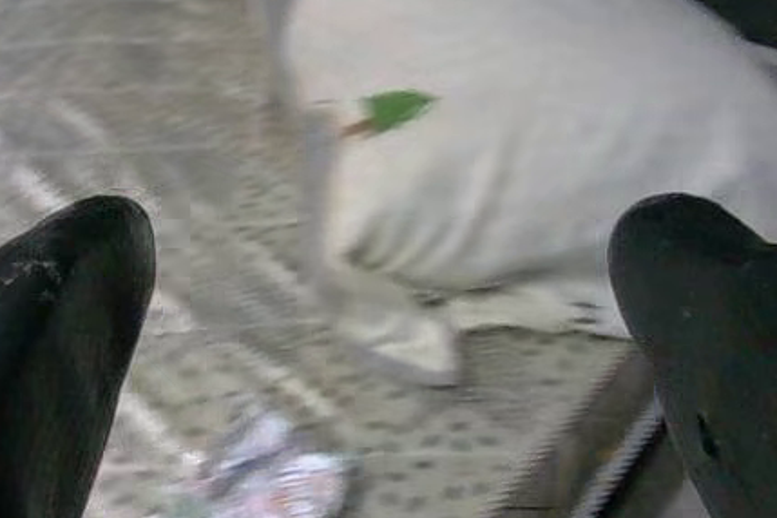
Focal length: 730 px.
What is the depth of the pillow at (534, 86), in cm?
50.3
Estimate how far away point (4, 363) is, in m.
0.062
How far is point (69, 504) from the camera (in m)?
0.075
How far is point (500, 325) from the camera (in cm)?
47.2
